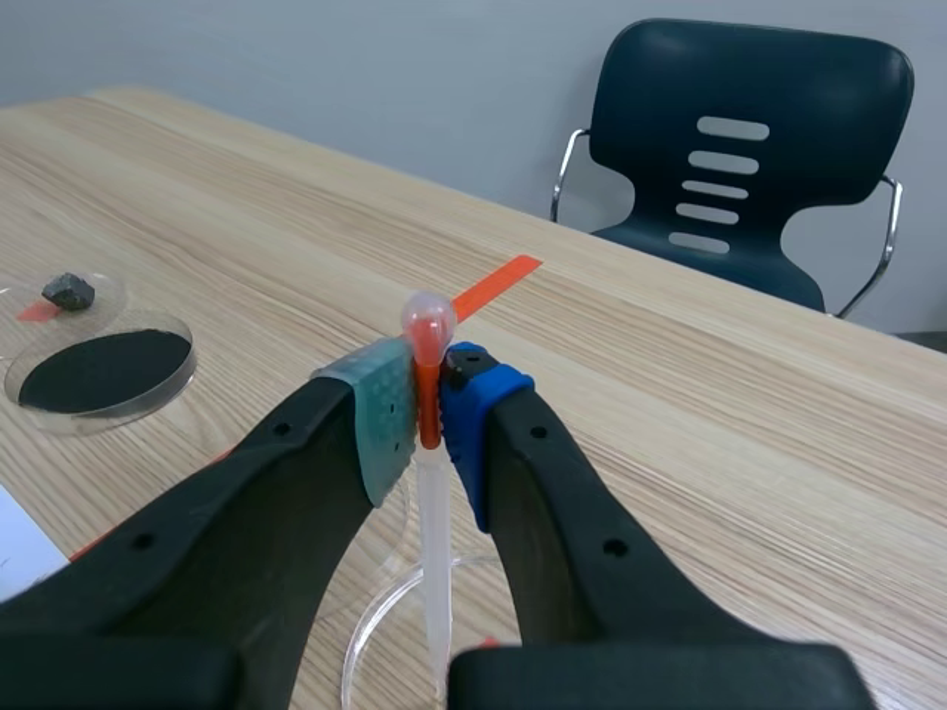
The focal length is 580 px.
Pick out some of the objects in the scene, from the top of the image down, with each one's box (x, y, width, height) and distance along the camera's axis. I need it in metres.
1. dark blue chair: [550, 19, 363, 299], 0.930 m
2. orange tape strip: [453, 254, 90, 68], 0.407 m
3. clear petri dish: [0, 272, 127, 89], 0.348 m
4. dark gray rock: [41, 272, 54, 39], 0.346 m
5. orange tape strip: [16, 300, 45, 22], 0.356 m
6. clear petri dish: [4, 311, 193, 124], 0.309 m
7. black powder: [19, 330, 173, 84], 0.308 m
8. clear petri dish: [317, 478, 93, 142], 0.230 m
9. clear petri dish: [340, 555, 179, 155], 0.200 m

